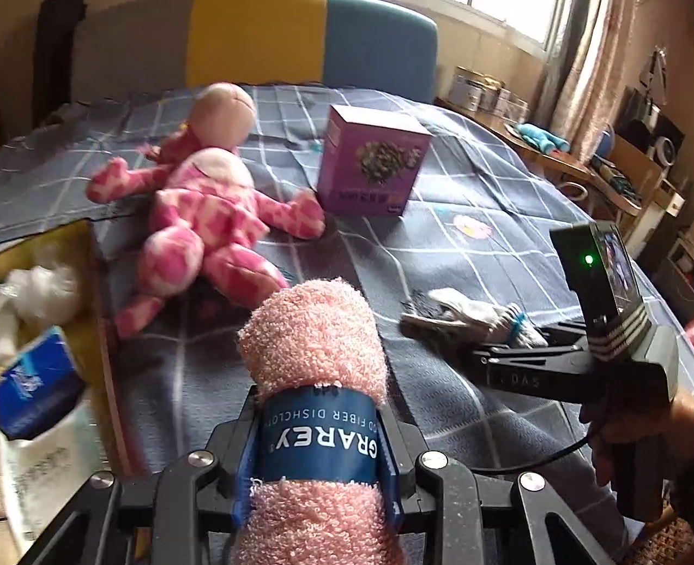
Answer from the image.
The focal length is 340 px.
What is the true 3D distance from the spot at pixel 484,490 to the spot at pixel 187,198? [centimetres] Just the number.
23.6
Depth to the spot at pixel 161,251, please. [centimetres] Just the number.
16.8
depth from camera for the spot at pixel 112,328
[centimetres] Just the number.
18.6
